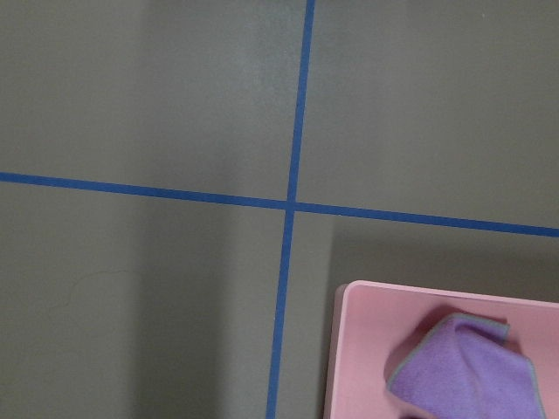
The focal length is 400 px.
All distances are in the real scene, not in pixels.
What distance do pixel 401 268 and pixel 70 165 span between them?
0.391 meters

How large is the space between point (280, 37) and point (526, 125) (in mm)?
309

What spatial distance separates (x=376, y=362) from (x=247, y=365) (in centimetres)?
14.0

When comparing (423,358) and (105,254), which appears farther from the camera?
(105,254)

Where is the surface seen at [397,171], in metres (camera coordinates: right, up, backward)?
(0.135, 0.042, -0.466)

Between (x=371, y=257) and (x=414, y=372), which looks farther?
(x=371, y=257)

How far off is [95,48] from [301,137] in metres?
0.265

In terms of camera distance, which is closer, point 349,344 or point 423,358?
point 423,358

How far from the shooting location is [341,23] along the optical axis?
1.597 feet

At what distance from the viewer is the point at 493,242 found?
1.505 ft

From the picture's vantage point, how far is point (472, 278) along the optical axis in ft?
1.488

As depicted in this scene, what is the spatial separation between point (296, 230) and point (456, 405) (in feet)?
0.755

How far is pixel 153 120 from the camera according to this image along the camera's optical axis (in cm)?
46.7

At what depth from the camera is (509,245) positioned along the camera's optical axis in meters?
0.459

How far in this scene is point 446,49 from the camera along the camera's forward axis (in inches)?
19.13

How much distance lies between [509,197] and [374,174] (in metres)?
0.159

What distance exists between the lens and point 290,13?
487 millimetres

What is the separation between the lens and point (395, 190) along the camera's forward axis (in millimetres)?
463

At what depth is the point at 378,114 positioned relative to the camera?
0.474 m

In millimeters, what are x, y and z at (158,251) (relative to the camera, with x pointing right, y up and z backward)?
(-135, -48, -447)

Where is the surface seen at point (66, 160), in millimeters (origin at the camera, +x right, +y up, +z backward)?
(-242, 55, -458)
